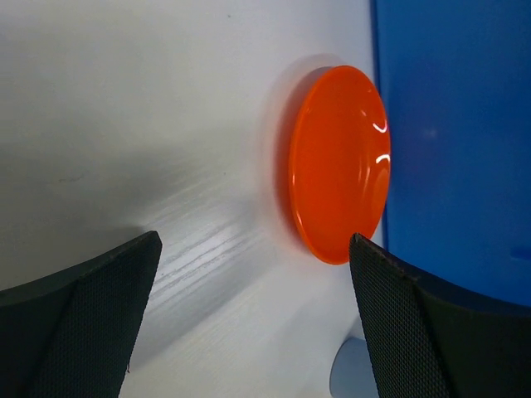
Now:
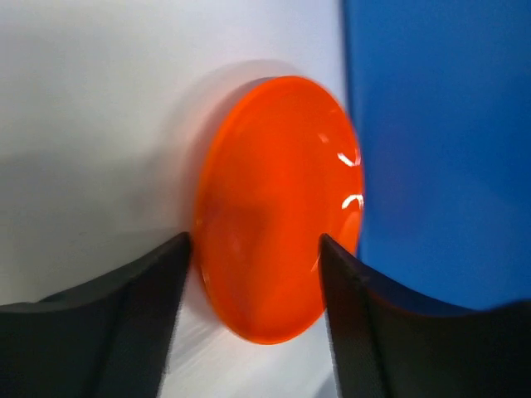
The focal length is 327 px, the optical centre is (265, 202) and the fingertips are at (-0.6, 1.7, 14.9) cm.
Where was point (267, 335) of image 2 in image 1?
[320, 252]
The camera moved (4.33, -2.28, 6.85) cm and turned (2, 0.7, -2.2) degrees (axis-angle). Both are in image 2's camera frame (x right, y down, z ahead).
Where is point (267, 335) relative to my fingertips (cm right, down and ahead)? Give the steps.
Same point in image 1: (320, 252)
Lens distortion: small
Without the rotation = (320, 252) rotated by (-2, -0.7, 2.2) degrees = (314, 266)
Disparity in y = 266 − 335 = -69 px
Pixels from centre = 266 − 202 = 64 px
Depth = (focal length × move down − pixels from centre × move ahead) / disparity = (327 × (-2.28) − 64 × 6.85) / (-69) = (-745.56 − 438.4) / (-69) = -1183.96 / (-69) = 17.2 cm
Right of the camera = (x − centre x) × depth / focal length = (267 − 265) × 17.2 / 327 = 0.1 cm
Down from the camera = (y − centre y) × depth / focal length = (335 − 202) × 17.2 / 327 = 7.0 cm
Offset = (right, down, depth) − fingertips = (0.1, 7.0, 17.2) − (-0.6, 1.7, 14.9) = (0.7, 5.3, 2.3) cm
Would the fingertips close on that exact spot? no
